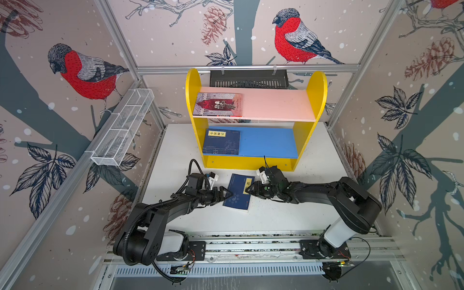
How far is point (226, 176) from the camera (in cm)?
97.6
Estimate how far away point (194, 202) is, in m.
0.674
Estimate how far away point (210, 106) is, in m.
0.726
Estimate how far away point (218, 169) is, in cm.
99.6
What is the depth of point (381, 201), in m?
0.827
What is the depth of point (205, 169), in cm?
100.1
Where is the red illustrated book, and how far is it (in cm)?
(207, 104), 73.3 cm
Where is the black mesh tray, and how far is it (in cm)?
(230, 79), 96.5 cm
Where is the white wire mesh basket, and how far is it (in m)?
(114, 147), 0.722 m
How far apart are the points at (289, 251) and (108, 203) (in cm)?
81.8
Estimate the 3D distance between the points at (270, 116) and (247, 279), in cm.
64.4
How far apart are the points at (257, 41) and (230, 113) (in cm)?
43.6
